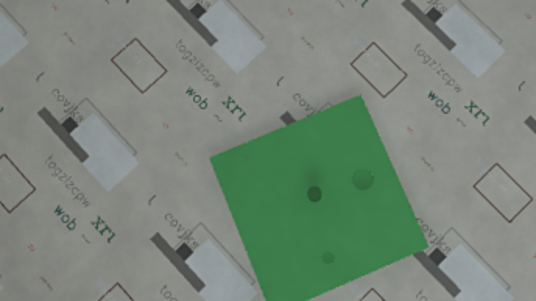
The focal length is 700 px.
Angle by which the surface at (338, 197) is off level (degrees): 0
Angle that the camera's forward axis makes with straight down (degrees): 9
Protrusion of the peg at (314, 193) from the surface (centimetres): 2.2
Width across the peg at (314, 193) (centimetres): 1.8
